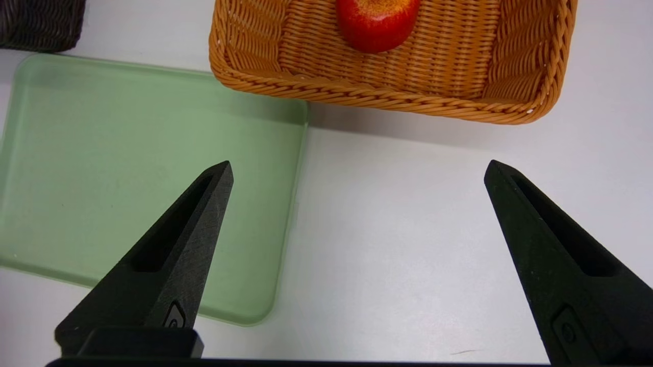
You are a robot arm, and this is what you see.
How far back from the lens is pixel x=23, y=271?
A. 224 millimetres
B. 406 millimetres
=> B
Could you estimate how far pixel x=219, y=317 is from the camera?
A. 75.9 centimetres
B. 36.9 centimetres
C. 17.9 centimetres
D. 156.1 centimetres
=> B
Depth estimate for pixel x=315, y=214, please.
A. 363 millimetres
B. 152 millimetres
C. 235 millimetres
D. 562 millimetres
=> A
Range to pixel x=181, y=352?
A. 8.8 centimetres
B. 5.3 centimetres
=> B
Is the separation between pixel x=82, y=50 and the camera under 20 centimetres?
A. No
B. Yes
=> A
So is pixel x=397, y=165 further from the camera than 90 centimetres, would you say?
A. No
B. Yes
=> A
